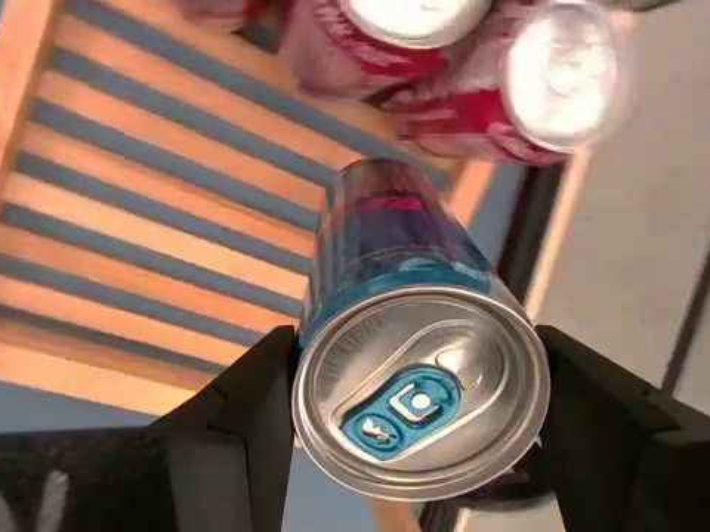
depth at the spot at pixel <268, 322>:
292 millimetres
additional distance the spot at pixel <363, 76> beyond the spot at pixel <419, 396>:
85 millimetres
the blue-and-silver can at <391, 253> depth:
97 millimetres
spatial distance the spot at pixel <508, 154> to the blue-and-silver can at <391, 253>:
118 millimetres
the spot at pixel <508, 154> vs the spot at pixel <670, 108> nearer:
the spot at pixel <508, 154>
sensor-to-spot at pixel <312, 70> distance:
204 millimetres
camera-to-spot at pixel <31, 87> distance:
226 millimetres
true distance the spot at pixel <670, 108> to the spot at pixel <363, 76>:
1403 millimetres
